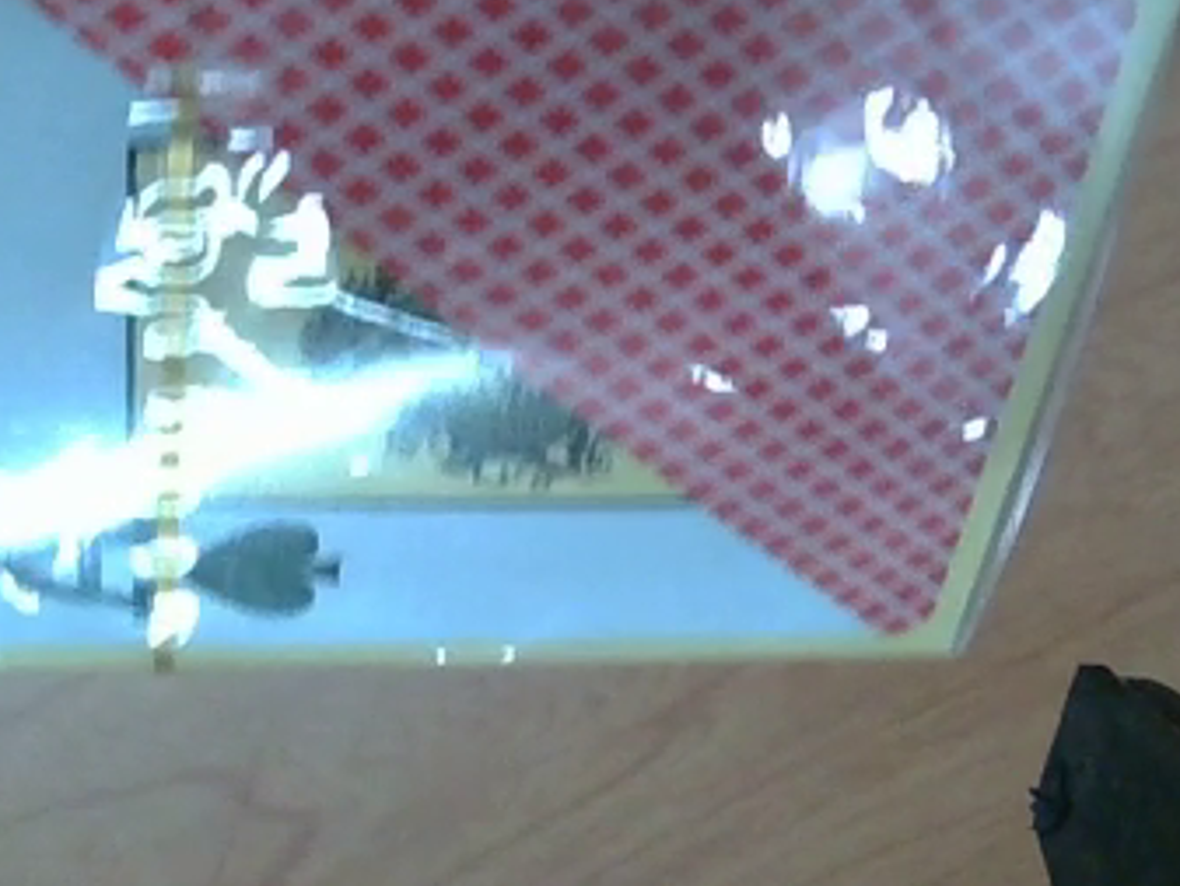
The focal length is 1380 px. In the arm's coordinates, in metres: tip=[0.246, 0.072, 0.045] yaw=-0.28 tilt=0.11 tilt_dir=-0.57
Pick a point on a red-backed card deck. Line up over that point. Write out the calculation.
Red-backed card deck: pixel (421, 246)
Going straight down, the gripper lands at: (393, 596)
Offset right in the picture ≈ 0.003 m
Offset up in the picture ≈ 0.031 m
Picture right, in the arm's axes = (cos(yaw), sin(yaw)) = (cos(-0.28), sin(-0.28)) = (0.961, -0.276)
Picture up, in the arm's axes = (-sin(yaw), cos(yaw)) = (0.276, 0.961)
Move = offset right * picture right + offset up * picture up = 0.003 * (0.961, -0.276) + 0.031 * (0.276, 0.961) = (0.011, 0.029) m
New position = tip + move = (0.246, 0.072) + (0.011, 0.029) = (0.257, 0.101) m
Distance to move = sqrt(0.011^2 + 0.029^2) = 0.031 m
Lined up to begin with (within 0.02 m)? 0.031 >= 0.02, so no
